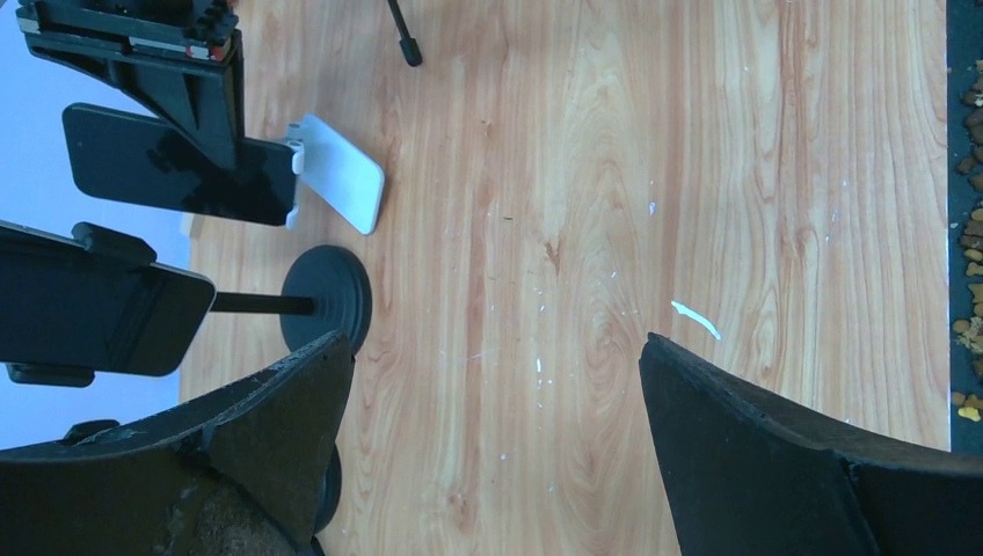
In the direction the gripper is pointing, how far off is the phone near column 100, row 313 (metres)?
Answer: 0.079 m.
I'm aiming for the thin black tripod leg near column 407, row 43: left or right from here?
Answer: Left.
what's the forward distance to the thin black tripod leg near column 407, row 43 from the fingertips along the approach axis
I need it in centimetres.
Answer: 32.6 cm.
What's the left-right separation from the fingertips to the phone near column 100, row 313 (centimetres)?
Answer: 22.2 cm to the left.
